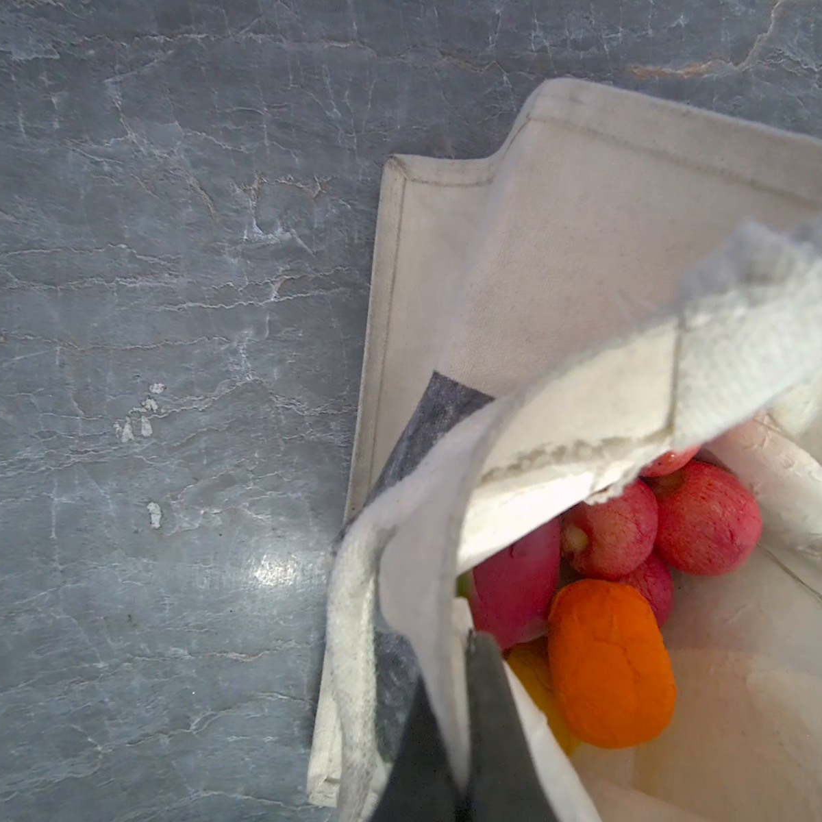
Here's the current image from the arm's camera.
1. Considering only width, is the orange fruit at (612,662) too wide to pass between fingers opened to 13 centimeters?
No
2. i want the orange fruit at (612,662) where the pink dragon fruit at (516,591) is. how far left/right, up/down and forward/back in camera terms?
Left: 4.4 centimeters, up: 2.8 centimeters, forward: 0.7 centimeters
